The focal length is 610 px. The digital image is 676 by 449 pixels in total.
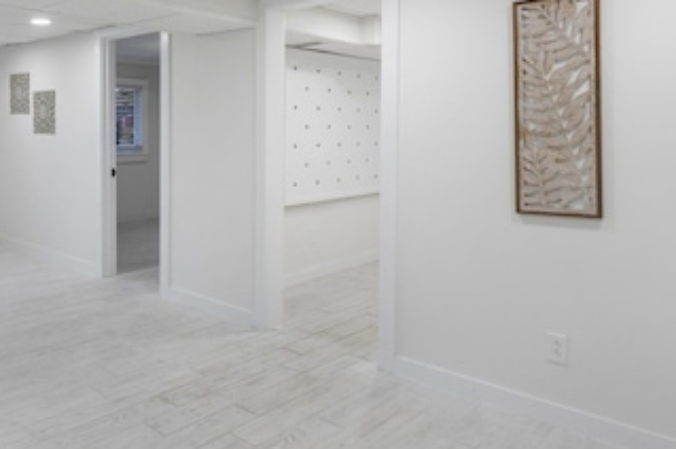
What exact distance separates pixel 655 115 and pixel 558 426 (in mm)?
1455

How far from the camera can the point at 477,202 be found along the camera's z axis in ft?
10.7

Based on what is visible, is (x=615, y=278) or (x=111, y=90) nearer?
(x=615, y=278)

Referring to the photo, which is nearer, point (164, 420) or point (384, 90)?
point (164, 420)

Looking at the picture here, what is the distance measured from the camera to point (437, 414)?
3214 millimetres

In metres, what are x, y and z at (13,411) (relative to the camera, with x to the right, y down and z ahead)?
(-1.55, 0.90, 2.79)

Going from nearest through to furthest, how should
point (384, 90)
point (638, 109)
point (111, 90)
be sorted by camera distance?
point (638, 109), point (384, 90), point (111, 90)

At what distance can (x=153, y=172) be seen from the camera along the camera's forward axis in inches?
343

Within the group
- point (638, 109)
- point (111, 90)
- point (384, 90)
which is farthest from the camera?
point (111, 90)

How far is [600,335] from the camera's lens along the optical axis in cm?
307

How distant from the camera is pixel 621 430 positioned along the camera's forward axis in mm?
3063

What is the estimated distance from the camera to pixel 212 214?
4398mm

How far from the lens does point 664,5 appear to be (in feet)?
9.04

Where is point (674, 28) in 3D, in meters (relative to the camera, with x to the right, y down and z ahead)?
(1.34, -0.82, 2.75)

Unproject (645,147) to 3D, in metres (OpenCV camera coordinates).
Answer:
(1.25, -0.35, 2.86)

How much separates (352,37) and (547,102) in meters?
2.35

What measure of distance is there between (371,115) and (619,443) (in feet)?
12.7

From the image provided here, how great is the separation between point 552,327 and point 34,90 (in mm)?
5035

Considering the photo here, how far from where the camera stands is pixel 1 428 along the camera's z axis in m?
2.63

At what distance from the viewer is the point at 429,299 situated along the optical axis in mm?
3505

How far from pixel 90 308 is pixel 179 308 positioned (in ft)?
2.18

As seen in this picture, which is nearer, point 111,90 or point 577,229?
point 577,229

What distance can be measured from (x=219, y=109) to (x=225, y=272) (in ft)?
3.86
